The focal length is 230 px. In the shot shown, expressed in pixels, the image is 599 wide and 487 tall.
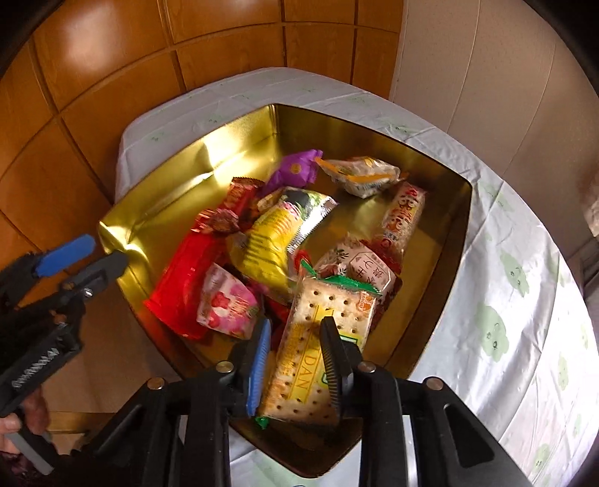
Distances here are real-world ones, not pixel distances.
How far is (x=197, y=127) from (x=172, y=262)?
295 mm

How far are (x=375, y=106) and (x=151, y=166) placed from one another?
414mm

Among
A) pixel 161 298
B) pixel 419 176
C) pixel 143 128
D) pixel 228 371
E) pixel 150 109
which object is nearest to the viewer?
pixel 228 371

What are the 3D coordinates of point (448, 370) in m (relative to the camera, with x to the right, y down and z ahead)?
(0.124, 0.088, 0.140)

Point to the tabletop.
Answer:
(524, 270)

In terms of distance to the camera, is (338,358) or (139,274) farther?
(139,274)

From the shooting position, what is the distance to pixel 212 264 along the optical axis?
0.164m

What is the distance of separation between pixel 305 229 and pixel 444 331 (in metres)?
0.146

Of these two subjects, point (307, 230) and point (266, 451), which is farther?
point (307, 230)

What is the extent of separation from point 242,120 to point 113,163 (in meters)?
0.596

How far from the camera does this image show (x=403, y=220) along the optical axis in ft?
0.586

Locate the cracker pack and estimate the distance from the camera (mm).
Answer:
(306,342), 121 mm

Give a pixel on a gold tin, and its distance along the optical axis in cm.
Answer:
(179, 180), 23.2 cm

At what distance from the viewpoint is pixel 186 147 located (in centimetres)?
21.4

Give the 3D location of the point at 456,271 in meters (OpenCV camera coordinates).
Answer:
(0.106, 0.007, 0.123)

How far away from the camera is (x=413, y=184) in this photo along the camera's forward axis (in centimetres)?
22.6

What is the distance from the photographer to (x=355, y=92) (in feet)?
1.289

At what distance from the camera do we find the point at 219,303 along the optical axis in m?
0.146

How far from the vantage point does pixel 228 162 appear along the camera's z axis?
0.270 m

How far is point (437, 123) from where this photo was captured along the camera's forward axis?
0.935 meters
